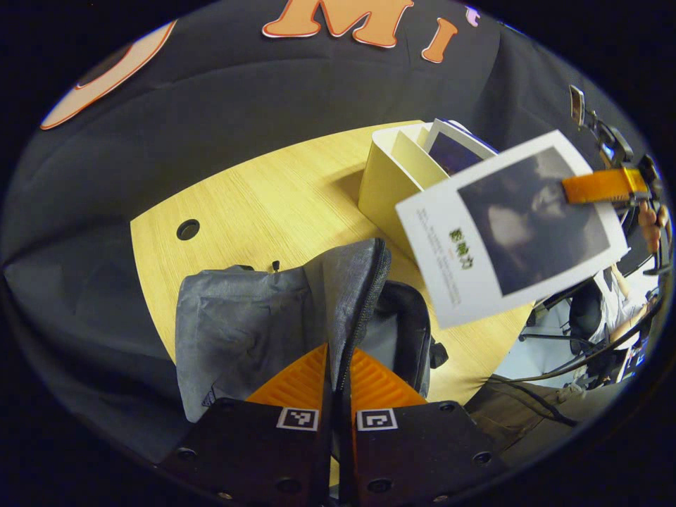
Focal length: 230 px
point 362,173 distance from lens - 55 cm
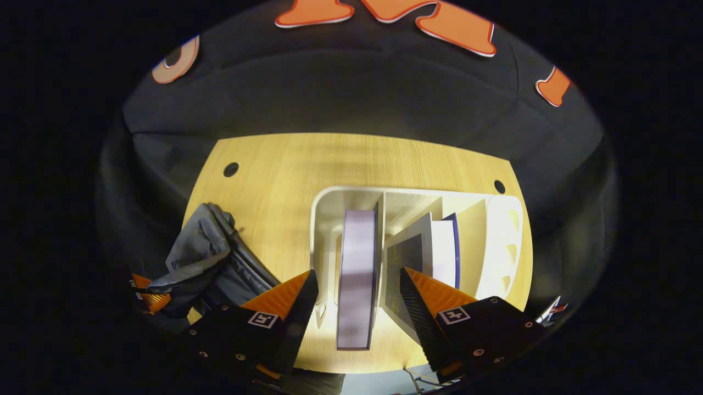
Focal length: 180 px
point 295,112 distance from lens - 36 cm
